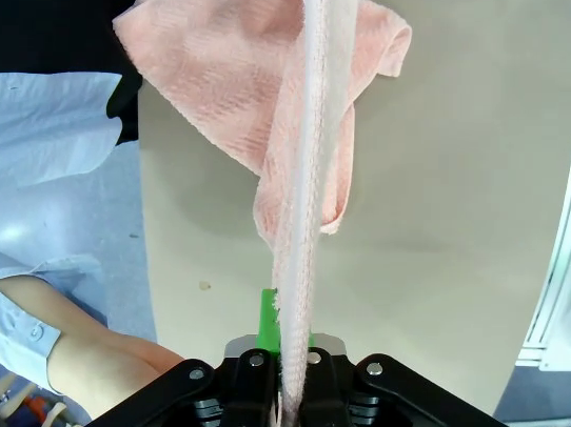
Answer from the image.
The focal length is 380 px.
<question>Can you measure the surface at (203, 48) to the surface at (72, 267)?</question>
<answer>About 32.4 centimetres.</answer>
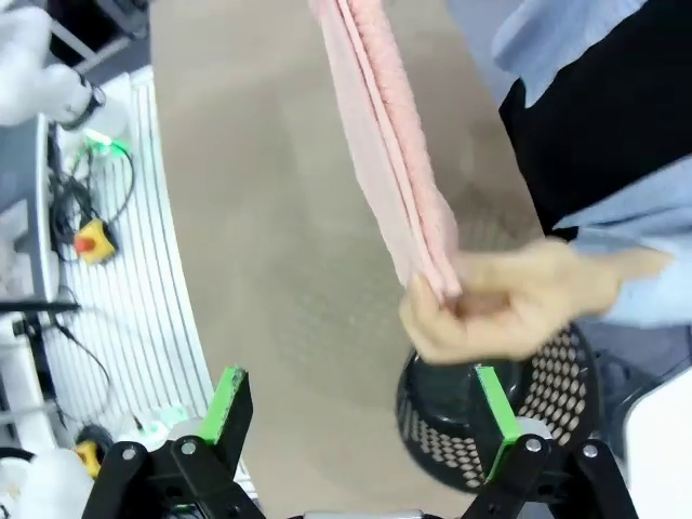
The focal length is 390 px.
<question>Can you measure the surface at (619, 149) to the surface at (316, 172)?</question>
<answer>About 44.9 centimetres.</answer>
